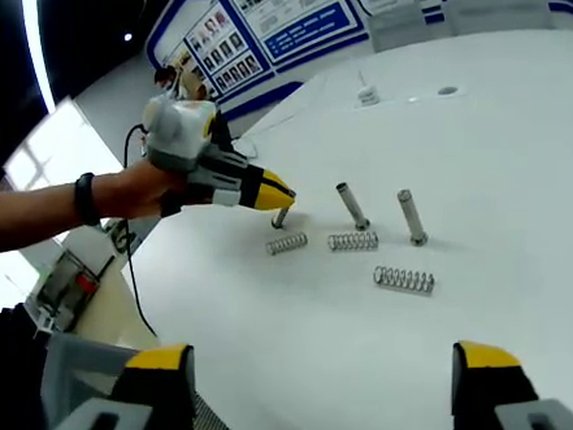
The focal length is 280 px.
Estimate the distance between the camera and pixel column 517, row 138. Roughly is fine. Write numbers in words. -> Twenty-four centimetres
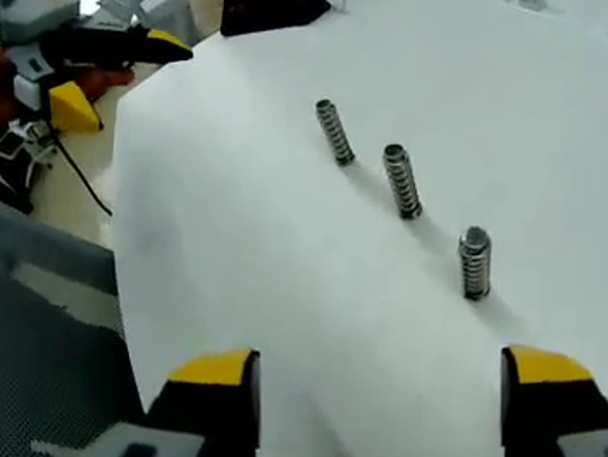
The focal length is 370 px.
Estimate the distance between the camera and pixel column 552, row 202. Roughly is fine. Write numbers in words. -> Twenty centimetres
